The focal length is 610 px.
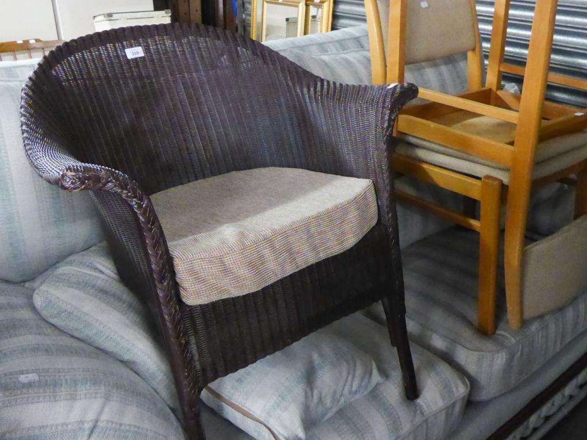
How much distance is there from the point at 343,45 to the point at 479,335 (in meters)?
1.01

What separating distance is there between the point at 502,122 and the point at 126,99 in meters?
1.00

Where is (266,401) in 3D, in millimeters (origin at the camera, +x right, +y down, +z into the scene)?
(-44, 308, 1058)

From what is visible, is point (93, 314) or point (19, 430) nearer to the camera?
point (19, 430)

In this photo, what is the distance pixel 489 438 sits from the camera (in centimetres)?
139

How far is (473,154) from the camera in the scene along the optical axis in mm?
1381

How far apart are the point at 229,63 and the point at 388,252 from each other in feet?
1.84

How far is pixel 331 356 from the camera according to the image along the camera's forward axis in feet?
3.82

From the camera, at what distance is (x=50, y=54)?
1.22m

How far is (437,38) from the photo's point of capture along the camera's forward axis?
1610mm

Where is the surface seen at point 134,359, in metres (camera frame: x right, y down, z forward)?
(-0.27, 0.24, 1.08)

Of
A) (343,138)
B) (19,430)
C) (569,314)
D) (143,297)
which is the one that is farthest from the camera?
(569,314)

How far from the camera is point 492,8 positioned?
2.24 meters

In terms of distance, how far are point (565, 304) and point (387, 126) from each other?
0.73 meters

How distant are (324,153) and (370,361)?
45cm

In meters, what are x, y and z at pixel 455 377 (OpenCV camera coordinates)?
(0.35, 0.34, 1.29)

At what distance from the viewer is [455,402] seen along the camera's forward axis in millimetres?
1259

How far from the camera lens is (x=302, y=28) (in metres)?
3.13

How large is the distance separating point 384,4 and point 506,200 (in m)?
0.59

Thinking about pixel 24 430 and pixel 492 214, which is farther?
pixel 492 214

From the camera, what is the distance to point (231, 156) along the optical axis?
142 centimetres

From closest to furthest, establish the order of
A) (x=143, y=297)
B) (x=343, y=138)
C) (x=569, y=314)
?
(x=143, y=297) → (x=343, y=138) → (x=569, y=314)

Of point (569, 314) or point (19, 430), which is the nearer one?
point (19, 430)
